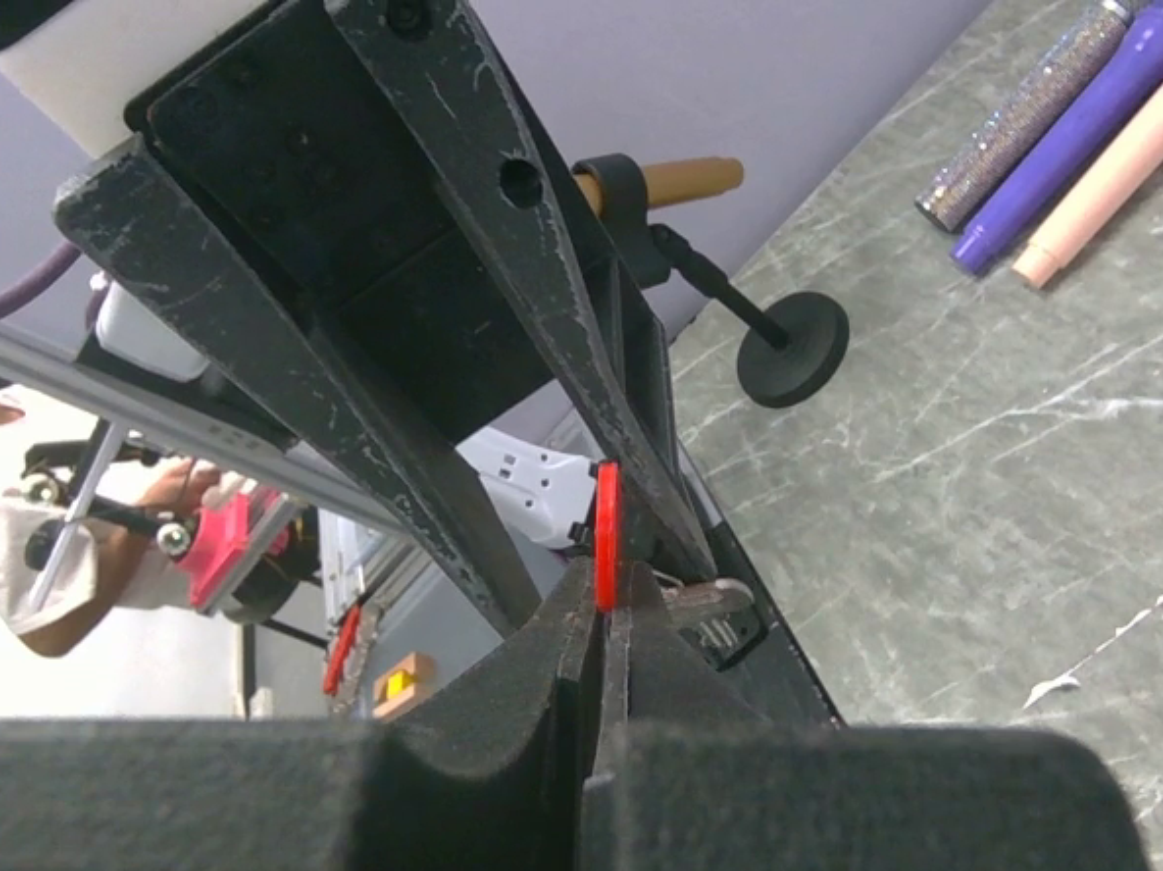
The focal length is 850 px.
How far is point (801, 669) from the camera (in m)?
0.612
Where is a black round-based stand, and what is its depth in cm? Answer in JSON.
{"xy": [787, 371], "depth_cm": 73.0}
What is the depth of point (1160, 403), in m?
0.516
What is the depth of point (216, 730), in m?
0.033
